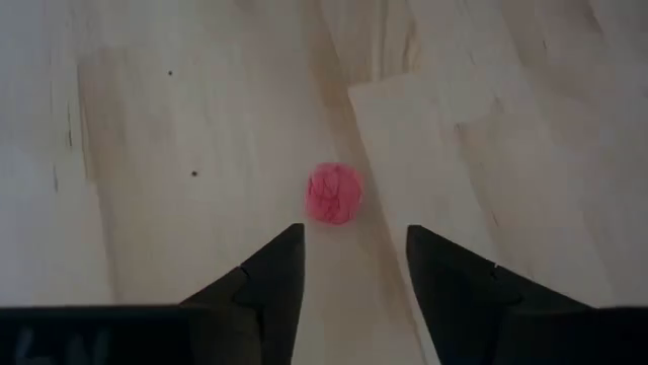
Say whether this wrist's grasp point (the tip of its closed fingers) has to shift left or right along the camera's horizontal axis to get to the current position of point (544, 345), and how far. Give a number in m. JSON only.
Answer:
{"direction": "right", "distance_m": 0.023}

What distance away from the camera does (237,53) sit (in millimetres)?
185

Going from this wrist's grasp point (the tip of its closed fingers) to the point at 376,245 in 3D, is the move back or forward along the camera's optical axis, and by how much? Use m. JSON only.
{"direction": "forward", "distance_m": 0.054}

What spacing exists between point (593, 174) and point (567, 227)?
0.032 m

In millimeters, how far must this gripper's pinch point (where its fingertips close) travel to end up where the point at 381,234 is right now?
58

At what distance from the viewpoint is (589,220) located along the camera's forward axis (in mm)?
163

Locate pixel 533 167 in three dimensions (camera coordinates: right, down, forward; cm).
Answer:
(10.7, -0.9, 16.9)

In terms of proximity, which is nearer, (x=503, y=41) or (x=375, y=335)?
(x=375, y=335)

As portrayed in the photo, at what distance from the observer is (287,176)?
171 millimetres

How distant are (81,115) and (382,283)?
186mm

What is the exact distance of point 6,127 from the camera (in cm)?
17.9

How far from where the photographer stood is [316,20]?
0.187 m

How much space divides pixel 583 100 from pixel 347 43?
0.431 ft

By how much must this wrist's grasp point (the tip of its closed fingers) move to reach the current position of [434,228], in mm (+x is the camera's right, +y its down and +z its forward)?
(44, 2, 55)

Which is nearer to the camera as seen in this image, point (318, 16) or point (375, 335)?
point (375, 335)

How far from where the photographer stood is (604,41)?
0.180 meters

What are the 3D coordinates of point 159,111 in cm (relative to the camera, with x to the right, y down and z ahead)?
(-9.2, -4.1, 17.9)

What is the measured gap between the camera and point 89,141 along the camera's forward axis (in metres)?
0.177

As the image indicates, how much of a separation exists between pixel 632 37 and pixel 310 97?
0.182m

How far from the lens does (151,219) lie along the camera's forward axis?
0.552 feet

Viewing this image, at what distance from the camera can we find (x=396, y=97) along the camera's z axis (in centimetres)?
17.7

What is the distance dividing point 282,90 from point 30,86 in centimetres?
14.4

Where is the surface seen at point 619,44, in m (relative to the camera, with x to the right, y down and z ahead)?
(0.162, -0.078, 0.180)

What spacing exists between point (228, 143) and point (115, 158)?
0.061 metres

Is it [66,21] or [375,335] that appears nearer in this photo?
[375,335]
